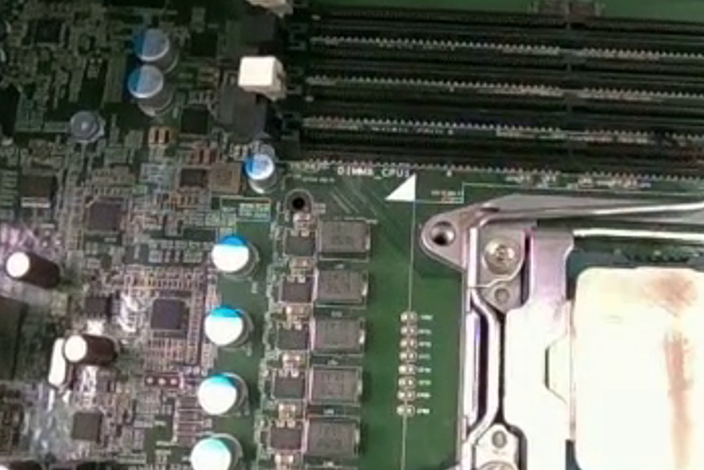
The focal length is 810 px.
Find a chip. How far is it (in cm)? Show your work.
Position in the image: (332, 387)
Edge pixels: (308, 385), (361, 385)
Size in pixels = 361 - 308 = 53 px
Actual size ≈ 1.1 cm
Depth = focal length × actual size / size in pixels = 810 × 1.1 / 53 = 16.8 cm
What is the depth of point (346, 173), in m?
0.181
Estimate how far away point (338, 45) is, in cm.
18.5
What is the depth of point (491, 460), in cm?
16.3
